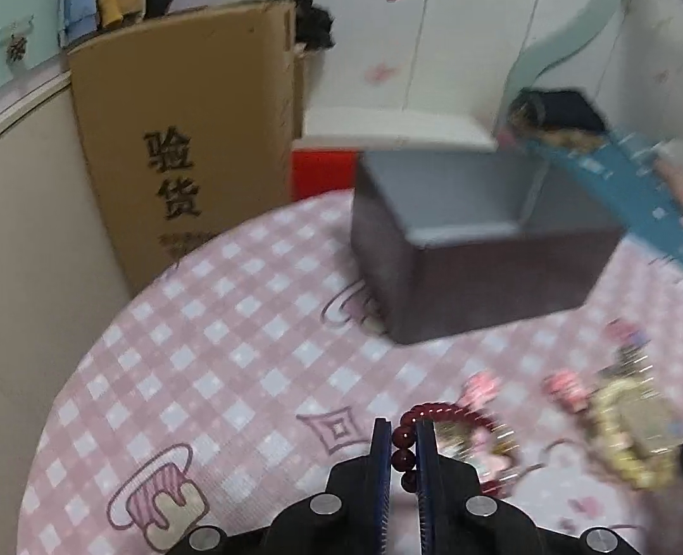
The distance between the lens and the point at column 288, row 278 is 0.241 m.
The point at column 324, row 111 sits 1.365 m from the camera.
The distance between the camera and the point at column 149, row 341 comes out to 0.203 m.
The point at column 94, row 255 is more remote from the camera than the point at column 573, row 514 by 0.697 m.
